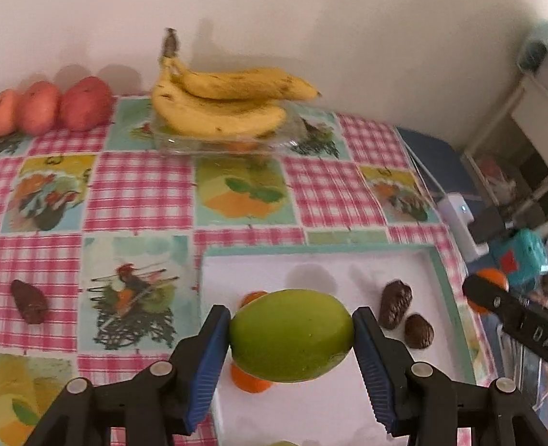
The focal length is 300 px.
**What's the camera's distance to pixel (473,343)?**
31.9cm

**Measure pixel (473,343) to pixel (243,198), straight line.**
36.8cm

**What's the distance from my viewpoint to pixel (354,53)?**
41.5cm

